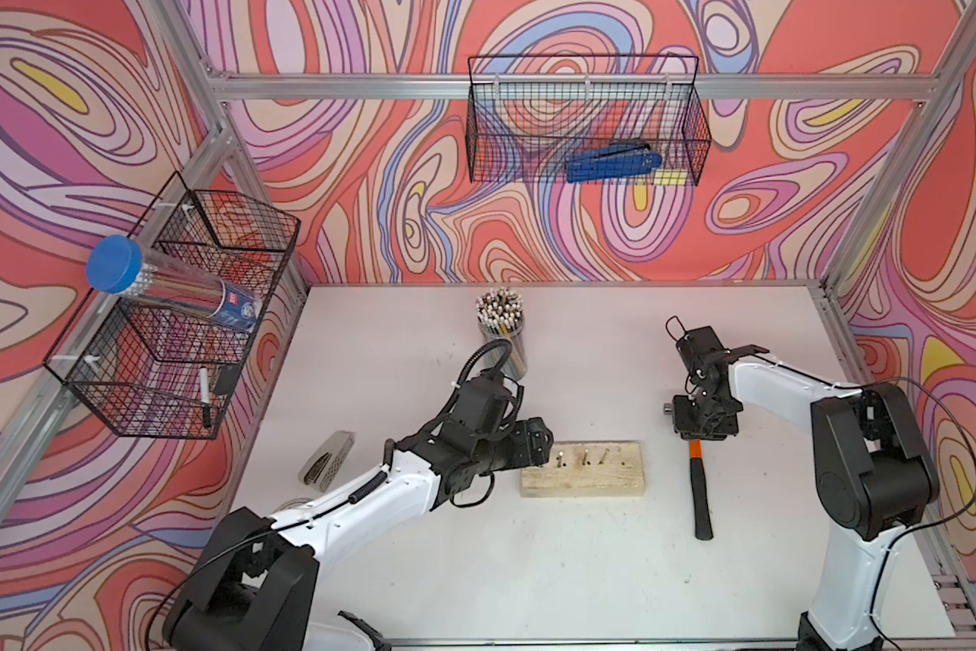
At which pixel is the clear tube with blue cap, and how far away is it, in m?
(121, 264), 0.626 m
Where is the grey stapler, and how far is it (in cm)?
(322, 464), 92.6 cm
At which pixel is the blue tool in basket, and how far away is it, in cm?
(639, 158), 87.9 cm
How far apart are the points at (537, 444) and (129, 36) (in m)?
0.795
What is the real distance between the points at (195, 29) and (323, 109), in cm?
20.2
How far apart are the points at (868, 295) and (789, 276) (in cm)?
17.7
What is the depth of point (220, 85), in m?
0.893
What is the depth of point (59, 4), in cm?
64.9
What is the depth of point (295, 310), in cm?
123.0
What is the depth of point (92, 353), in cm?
64.3
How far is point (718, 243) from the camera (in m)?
1.189
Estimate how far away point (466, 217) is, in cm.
113.8
